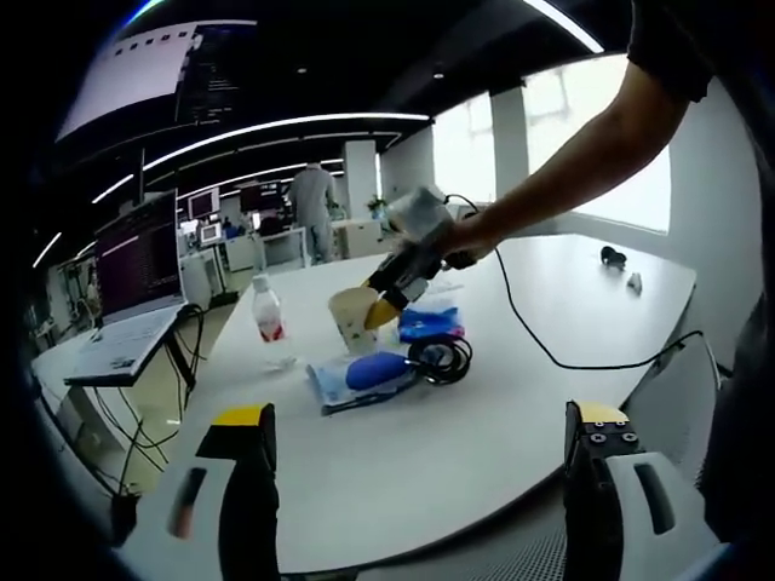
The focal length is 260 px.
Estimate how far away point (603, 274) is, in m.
0.814
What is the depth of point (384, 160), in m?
6.245
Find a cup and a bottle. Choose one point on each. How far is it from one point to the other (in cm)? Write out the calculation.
Cup: at (348, 305), depth ≈ 33.0 cm
Bottle: at (279, 357), depth ≈ 41.6 cm
Offset in the image plane ≈ 18.8 cm
Depth offset = 41.6 - 33.0 = 8.6 cm
Distance = √(offset in the image plane² + depth offset²) = √(18.8² + 8.6²) = 20.7 cm
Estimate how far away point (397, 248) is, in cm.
38.1
